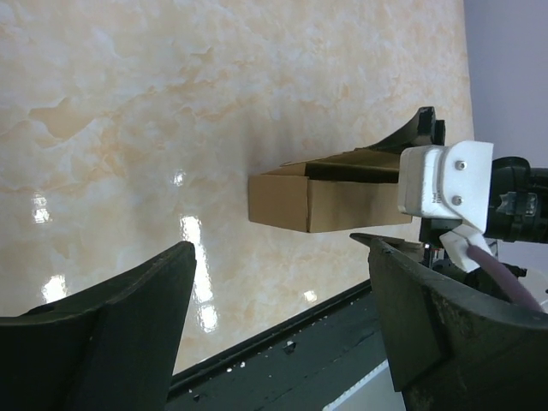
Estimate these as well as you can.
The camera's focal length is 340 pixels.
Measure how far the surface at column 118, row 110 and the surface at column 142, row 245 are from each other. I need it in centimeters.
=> About 12.0 cm, straight-line.
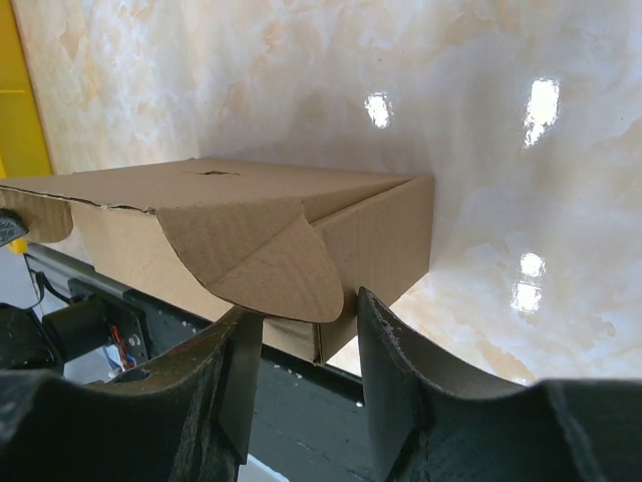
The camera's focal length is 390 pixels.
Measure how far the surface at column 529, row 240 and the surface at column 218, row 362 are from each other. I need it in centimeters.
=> About 14.3 cm, straight-line.
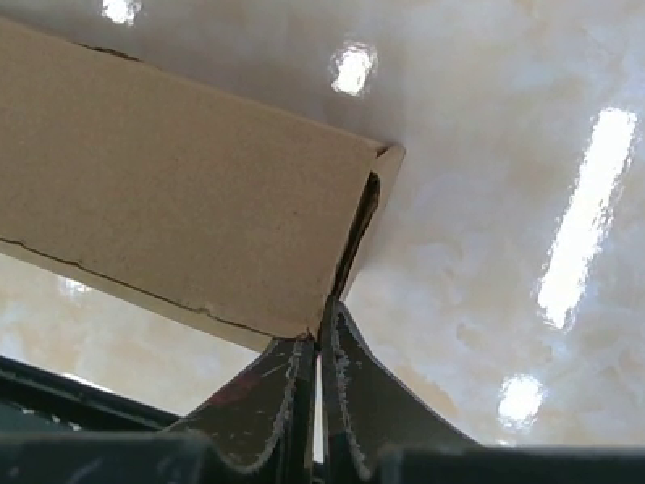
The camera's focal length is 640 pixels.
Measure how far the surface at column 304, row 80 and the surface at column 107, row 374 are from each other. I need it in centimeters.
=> About 15.1 cm, straight-line.
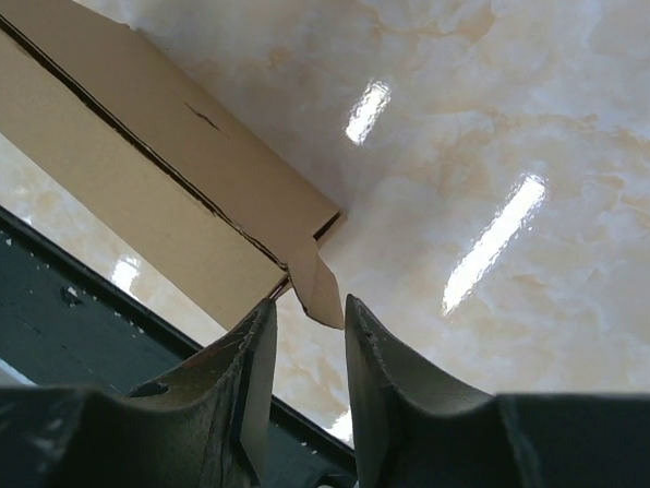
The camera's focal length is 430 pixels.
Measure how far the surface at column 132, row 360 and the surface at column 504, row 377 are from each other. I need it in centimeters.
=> About 28.2 cm, straight-line.
